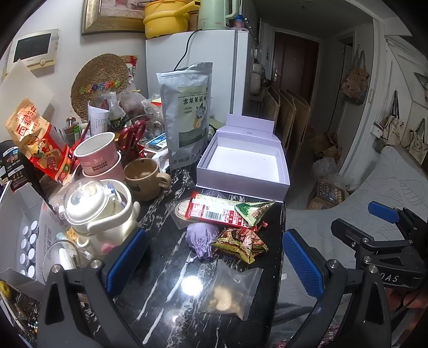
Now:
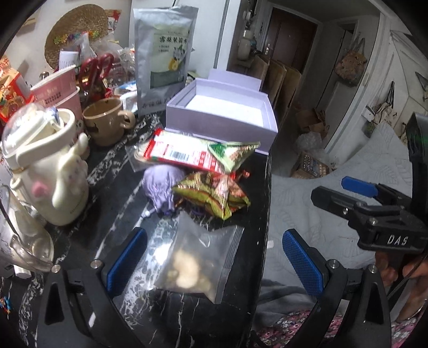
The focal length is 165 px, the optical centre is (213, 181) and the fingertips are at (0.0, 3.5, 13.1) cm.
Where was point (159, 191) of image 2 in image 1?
[200, 244]
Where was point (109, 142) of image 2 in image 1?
[149, 198]
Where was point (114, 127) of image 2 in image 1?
[153, 187]
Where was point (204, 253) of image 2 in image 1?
[236, 287]
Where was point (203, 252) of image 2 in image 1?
[235, 286]
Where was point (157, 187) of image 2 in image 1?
[199, 241]
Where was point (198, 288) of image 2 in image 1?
[231, 310]
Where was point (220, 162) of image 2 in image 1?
[245, 219]
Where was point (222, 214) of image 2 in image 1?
[248, 260]
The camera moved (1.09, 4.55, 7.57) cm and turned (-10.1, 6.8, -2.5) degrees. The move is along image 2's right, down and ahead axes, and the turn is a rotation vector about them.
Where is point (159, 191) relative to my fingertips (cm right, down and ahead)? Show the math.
Same point in image 1: (200, 244)
Lens distortion: too large to triangulate
Estimated depth ≈ 19.8 cm
Right of the camera ≈ -6.8 cm
Down from the camera ≈ 1.3 cm
From the fingertips = (right, down, depth) − fingertips = (-6.8, 1.3, 19.8) − (0.0, 3.5, 13.1) = (-6.8, -2.2, 6.7) cm
Between the fingers? no
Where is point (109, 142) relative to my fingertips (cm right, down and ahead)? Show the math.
Same point in image 1: (149, 198)
Lens distortion: too large to triangulate
Estimated depth ≈ 26.8 cm
Right of the camera ≈ -20.2 cm
Down from the camera ≈ -7.4 cm
From the fingertips = (right, down, depth) − fingertips = (-20.2, -7.4, 26.8) − (0.0, 3.5, 13.1) = (-20.2, -10.9, 13.7) cm
Between the fingers? no
